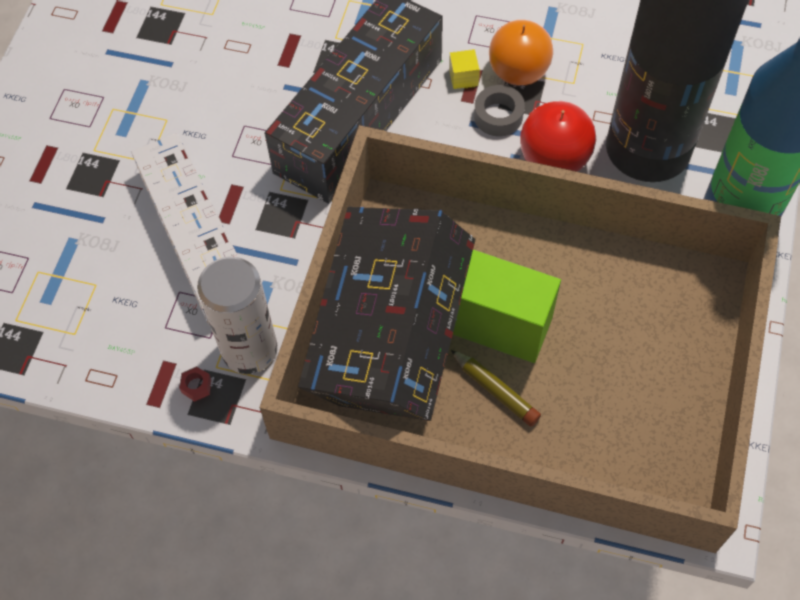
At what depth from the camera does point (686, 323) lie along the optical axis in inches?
41.83

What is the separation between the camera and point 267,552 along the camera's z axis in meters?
1.720

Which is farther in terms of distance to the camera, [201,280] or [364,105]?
[364,105]

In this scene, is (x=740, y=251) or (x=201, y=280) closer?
(x=201, y=280)

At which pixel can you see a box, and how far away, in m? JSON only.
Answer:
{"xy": [183, 206], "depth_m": 1.090}

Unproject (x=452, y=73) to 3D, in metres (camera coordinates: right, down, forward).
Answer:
(0.055, -0.236, 1.185)

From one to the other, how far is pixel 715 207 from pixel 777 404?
0.878 meters

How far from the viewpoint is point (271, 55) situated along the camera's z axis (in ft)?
4.011

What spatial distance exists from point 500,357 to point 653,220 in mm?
196

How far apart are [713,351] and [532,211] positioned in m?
0.219

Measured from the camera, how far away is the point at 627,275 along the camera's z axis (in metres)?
1.087

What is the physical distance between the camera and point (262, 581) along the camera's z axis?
1700 millimetres

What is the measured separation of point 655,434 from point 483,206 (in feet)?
0.923

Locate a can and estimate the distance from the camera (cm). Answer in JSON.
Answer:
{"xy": [238, 314], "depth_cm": 94.0}

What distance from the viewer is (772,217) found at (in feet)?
3.380

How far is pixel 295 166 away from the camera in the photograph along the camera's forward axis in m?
1.108

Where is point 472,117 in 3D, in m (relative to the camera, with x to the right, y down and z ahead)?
(0.075, -0.190, 1.180)

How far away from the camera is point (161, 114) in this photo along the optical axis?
1.189 metres

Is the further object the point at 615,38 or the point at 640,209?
the point at 615,38
